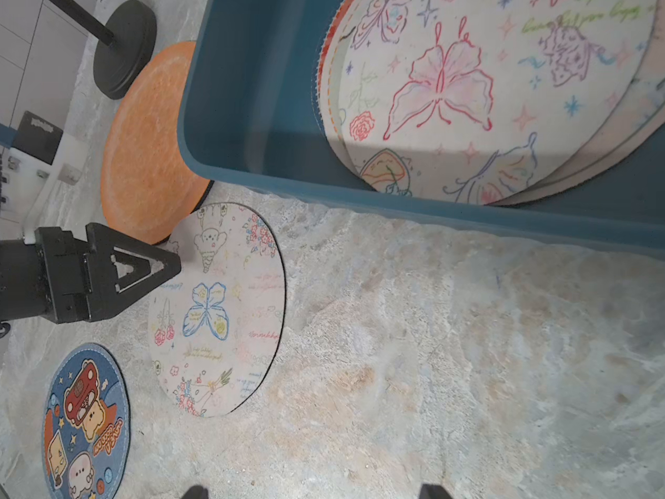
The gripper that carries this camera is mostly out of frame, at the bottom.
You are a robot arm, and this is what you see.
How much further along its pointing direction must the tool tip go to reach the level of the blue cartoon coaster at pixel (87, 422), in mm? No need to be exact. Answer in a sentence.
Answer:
Moving straight along its axis, the tool tip reaches the level of the blue cartoon coaster at pixel (87, 422) after 242 mm.
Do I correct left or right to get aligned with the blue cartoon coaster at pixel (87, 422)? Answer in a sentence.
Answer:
Relative to the gripper, the blue cartoon coaster at pixel (87, 422) is on the left.
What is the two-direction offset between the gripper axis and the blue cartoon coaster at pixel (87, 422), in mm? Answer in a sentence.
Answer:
The sideways and vertical offset from the gripper's axis to the blue cartoon coaster at pixel (87, 422) is 266 mm to the left and 219 mm down.
